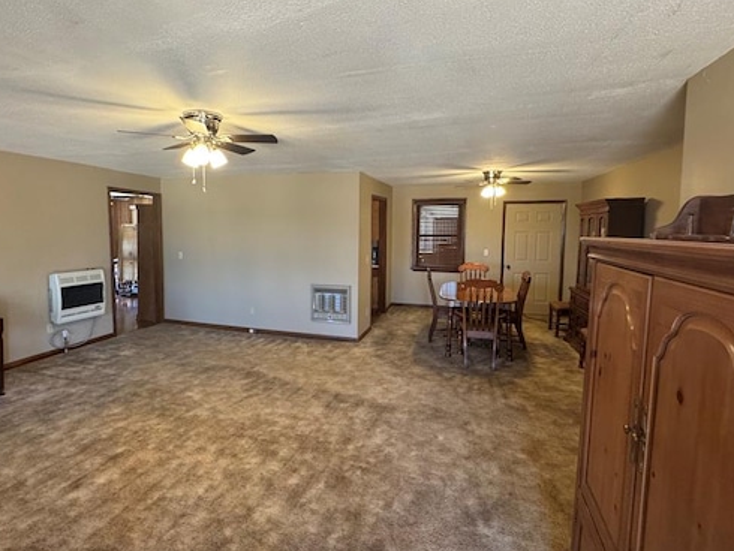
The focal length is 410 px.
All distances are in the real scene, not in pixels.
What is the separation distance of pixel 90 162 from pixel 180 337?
2.54 m

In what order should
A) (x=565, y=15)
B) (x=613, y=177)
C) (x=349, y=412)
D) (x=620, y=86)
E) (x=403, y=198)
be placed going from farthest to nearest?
(x=403, y=198) > (x=613, y=177) > (x=349, y=412) > (x=620, y=86) > (x=565, y=15)

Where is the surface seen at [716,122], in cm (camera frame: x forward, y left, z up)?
(196, -159, 71)

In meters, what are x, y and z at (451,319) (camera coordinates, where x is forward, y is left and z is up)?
(5.08, -1.01, -0.53)

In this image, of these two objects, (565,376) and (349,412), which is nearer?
(349,412)

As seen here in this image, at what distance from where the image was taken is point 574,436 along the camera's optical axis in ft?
10.6

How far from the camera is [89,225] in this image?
193 inches

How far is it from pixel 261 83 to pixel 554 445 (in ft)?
10.2

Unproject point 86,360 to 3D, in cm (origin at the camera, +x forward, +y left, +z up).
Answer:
(451, 326, -97)

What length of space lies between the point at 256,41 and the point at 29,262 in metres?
4.32

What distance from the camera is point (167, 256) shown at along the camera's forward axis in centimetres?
623

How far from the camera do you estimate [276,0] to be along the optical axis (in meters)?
1.33

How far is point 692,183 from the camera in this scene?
2.15 metres

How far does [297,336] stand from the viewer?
5.75m

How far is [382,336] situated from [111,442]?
3.70 m

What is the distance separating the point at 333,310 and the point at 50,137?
3.68 metres

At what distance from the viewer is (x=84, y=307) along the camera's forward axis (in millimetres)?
4742

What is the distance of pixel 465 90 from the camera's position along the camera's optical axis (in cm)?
226

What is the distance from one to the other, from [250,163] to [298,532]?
12.6 feet

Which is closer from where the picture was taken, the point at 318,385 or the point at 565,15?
the point at 565,15

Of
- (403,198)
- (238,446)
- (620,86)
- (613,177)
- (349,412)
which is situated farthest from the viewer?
(403,198)

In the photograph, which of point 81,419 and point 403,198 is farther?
point 403,198

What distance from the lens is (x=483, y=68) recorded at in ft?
6.41
